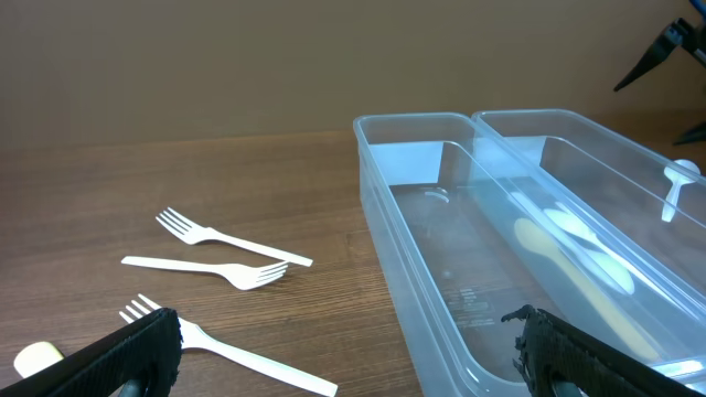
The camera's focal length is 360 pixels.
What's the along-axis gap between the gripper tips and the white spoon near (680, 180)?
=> 210 mm
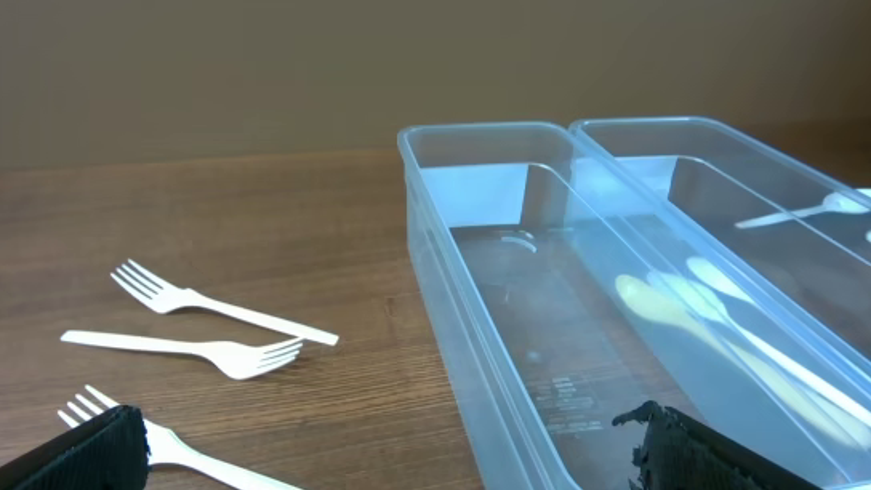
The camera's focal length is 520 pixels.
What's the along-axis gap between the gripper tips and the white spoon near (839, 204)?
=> 231 mm
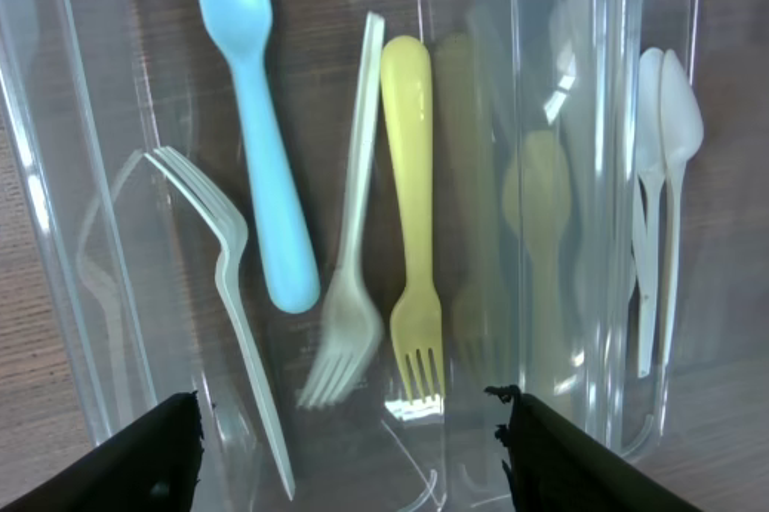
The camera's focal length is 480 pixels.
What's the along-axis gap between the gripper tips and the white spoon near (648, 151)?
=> 164 mm
